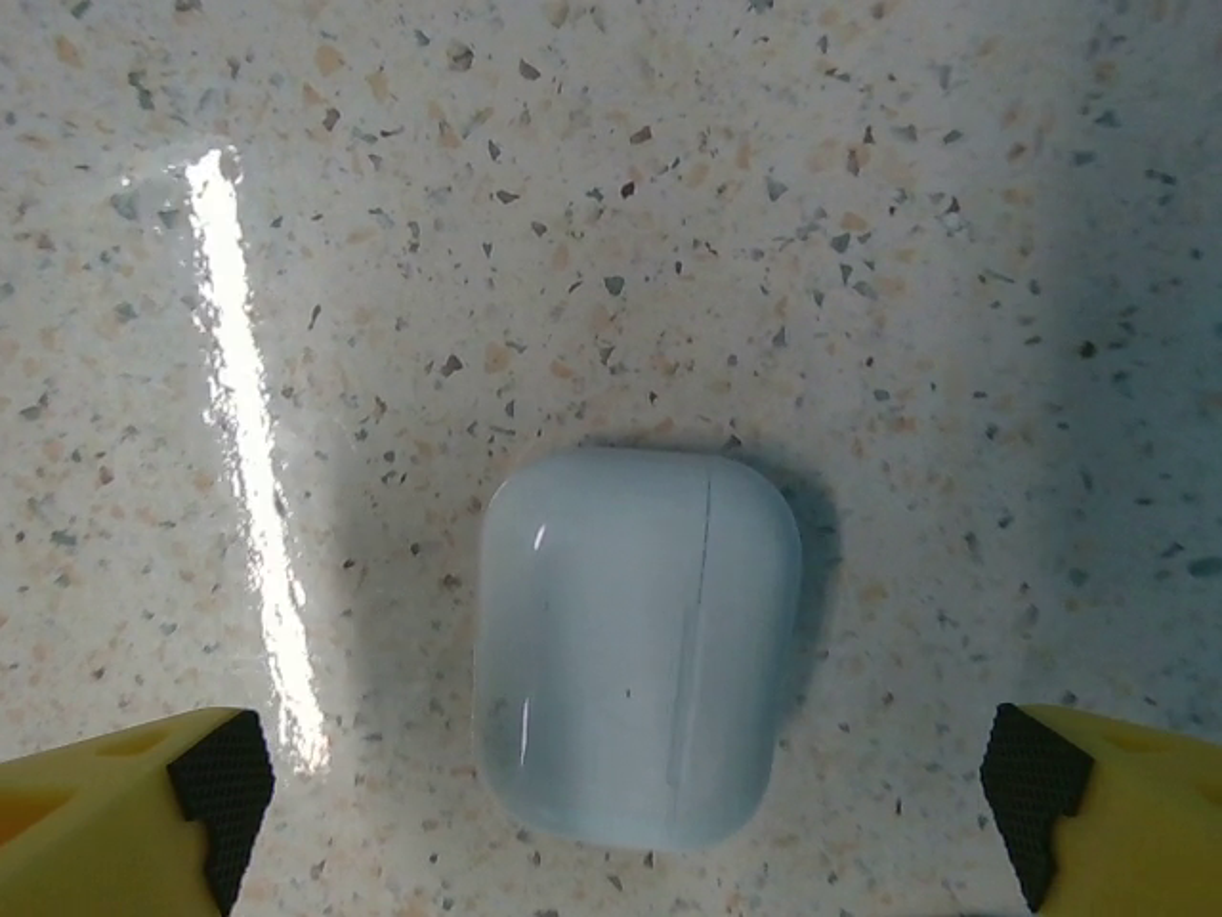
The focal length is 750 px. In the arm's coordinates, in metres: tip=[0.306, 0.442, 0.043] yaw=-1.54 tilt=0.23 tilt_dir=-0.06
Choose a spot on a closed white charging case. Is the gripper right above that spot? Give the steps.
Closed white charging case: pixel (634, 648)
Going straight down, the gripper lands at: (622, 685)
Gap right in the image: about 0.002 m
Gap up in the image: about 0.006 m
Image right, in the arm's axes = (cos(yaw), sin(yaw)) = (cos(-1.54), sin(-1.54)) = (0.031, -1.000)
Image up, in the arm's axes = (-sin(yaw), cos(yaw)) = (1.000, 0.031)
Move = gap right * image right + gap up * image up = 0.002 * (0.031, -1.000) + 0.006 * (1.000, 0.031) = (0.006, -0.002) m
New position = tip + move = (0.306, 0.442) + (0.006, -0.002) = (0.312, 0.440) m
Distance to move = sqrt(0.006^2 + (-0.002)^2) = 0.006 m
Lined up (within 0.02 m)? 0.006 < 0.02, so yes
